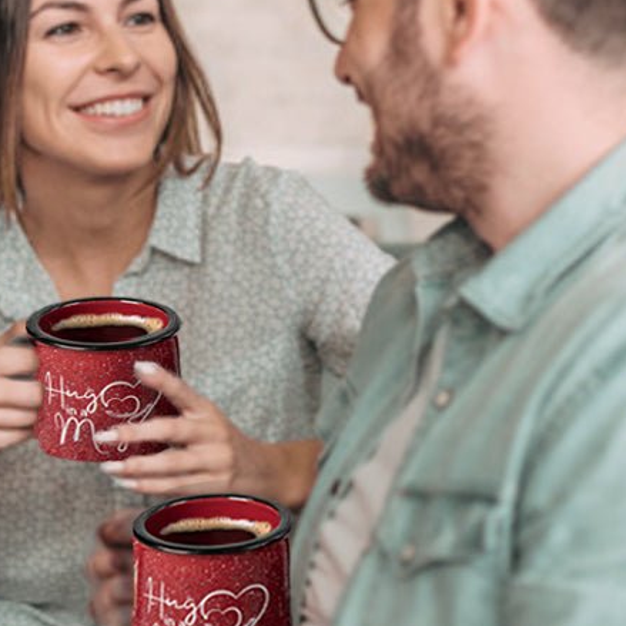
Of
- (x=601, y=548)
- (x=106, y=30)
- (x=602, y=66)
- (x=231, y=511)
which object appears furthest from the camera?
(x=106, y=30)

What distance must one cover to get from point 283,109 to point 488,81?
6.81ft

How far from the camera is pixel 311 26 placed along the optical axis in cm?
296

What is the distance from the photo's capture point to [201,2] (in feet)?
9.74

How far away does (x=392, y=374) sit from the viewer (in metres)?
1.13

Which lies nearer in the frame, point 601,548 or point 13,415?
point 601,548

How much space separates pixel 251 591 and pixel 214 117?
645 mm

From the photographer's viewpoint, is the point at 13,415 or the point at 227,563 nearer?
the point at 227,563

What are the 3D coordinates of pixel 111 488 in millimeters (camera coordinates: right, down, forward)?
(-176, 153, 1534)

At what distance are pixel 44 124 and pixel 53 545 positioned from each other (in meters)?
0.37

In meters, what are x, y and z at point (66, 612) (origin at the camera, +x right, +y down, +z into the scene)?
(-0.21, 0.26, 1.53)

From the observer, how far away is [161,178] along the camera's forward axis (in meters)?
1.60

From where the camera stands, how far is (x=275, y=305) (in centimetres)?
154

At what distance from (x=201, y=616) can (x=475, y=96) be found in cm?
36

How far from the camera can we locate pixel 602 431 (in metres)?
0.83

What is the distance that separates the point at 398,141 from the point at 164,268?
608 mm

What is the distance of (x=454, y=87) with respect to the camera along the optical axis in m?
0.95

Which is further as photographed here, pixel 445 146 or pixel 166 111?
pixel 166 111

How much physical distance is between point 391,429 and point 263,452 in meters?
0.30

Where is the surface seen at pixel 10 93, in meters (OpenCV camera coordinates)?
(-0.26, -0.19, 1.53)

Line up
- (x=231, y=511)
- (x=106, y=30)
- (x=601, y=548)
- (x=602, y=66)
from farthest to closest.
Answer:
(x=106, y=30) → (x=231, y=511) → (x=602, y=66) → (x=601, y=548)

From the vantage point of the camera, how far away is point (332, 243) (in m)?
1.55

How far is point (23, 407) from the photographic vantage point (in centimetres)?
125
